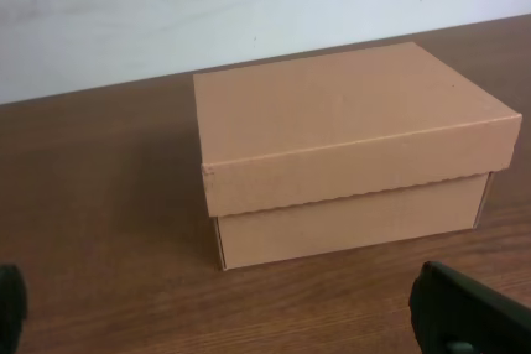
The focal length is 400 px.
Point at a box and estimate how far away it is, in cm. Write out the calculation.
Pixel: (357, 140)
Opposite edges: (201, 173), (518, 124)
Span in pixels = √((518 − 201)² + (173 − 124)²) = 321 px
Real span ≈ 19.5 cm
Distance = focal length × real span ÷ span in pixels = 400 × 19.5 ÷ 321 = 24.3 cm
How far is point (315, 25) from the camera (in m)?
0.612
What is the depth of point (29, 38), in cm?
56.4
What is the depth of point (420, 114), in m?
0.255
